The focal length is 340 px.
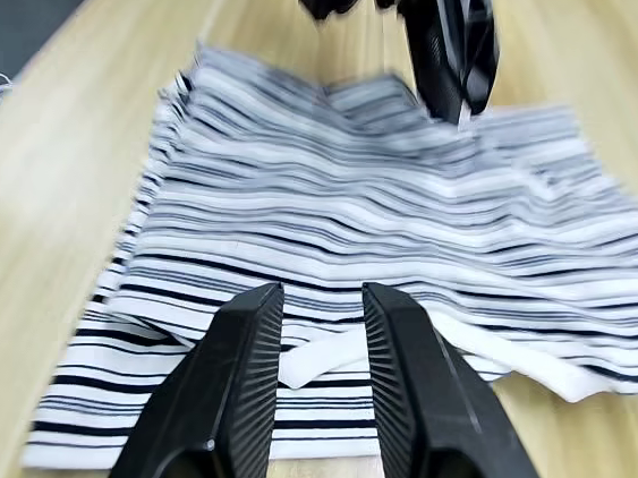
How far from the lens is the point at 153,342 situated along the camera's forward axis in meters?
0.150

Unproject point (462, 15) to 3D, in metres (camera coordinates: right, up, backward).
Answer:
(0.068, 0.106, -0.171)

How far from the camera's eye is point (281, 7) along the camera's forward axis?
1.117 feet

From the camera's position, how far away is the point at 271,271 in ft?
0.580

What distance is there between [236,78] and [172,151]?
71 mm

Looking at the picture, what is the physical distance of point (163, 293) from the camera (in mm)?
161

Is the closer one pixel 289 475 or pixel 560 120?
pixel 289 475

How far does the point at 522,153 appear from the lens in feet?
0.804

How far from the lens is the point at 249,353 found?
65 mm

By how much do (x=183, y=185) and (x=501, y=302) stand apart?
18.7 centimetres

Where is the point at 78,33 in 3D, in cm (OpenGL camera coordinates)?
(-18.3, 15.6, -28.1)

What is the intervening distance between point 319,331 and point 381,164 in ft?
0.409

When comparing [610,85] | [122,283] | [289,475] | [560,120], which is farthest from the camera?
[610,85]

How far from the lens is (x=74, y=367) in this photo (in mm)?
141

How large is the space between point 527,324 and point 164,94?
0.864 feet

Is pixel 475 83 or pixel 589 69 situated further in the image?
pixel 589 69

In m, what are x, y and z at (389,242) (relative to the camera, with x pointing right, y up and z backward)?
(0.041, -0.002, -0.197)

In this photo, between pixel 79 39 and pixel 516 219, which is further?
pixel 79 39

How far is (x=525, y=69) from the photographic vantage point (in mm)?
330

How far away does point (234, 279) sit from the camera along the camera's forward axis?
0.563ft

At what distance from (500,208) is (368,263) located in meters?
0.099

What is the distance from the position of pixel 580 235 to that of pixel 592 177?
0.192ft

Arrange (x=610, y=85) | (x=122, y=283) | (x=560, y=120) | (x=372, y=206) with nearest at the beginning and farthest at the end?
(x=122, y=283)
(x=372, y=206)
(x=560, y=120)
(x=610, y=85)
